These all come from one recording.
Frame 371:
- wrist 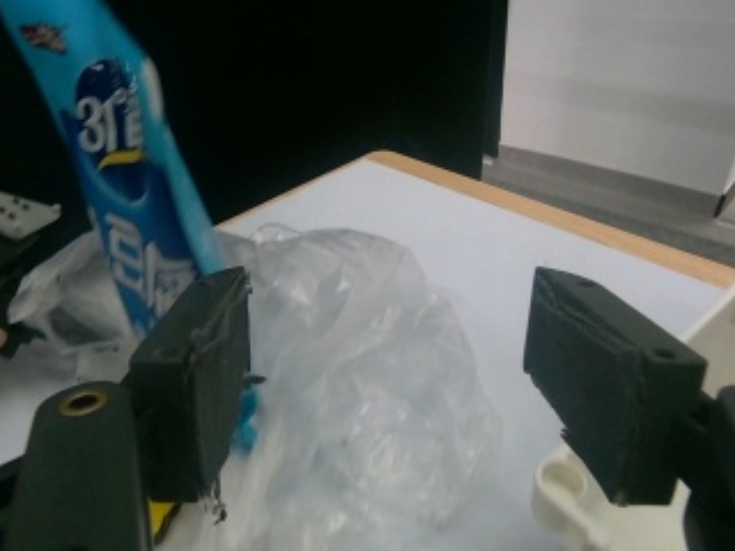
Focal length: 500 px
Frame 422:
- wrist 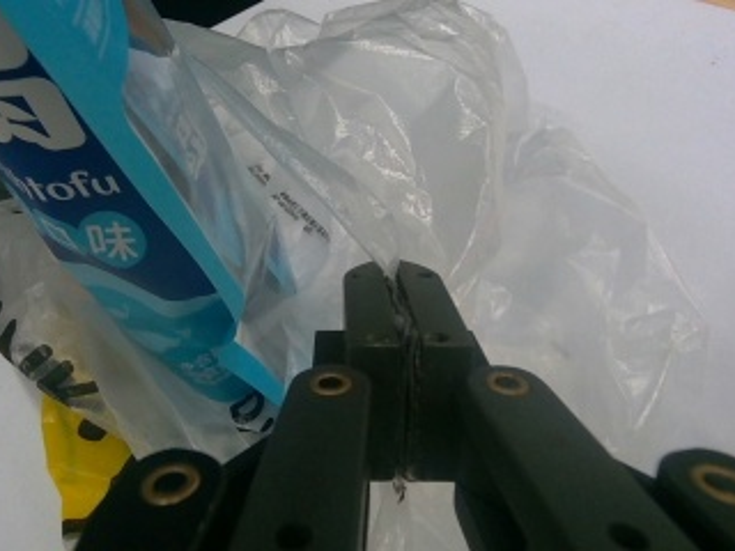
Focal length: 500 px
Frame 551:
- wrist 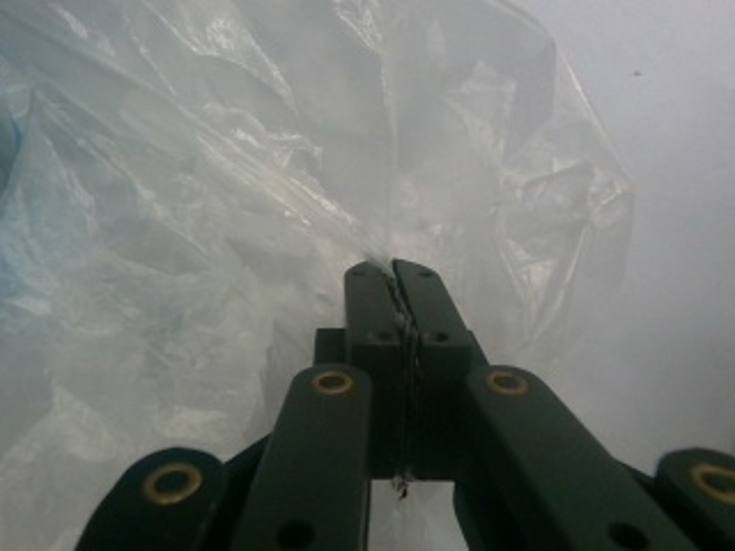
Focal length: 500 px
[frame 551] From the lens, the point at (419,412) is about 8 cm away.
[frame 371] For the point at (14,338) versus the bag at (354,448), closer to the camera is the bag at (354,448).
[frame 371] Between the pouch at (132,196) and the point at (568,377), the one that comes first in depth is the point at (568,377).
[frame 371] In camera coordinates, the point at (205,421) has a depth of 7 cm.
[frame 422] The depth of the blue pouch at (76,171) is 10 cm.
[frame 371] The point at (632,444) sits 7 cm from the camera.
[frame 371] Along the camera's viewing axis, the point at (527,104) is 182 cm out.
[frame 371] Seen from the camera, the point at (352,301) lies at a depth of 31 cm.
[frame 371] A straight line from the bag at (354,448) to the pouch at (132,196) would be 19 cm long.
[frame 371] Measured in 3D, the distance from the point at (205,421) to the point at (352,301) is 24 cm.
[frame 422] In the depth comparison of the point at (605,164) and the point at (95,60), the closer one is the point at (95,60).
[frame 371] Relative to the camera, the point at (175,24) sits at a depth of 113 cm.
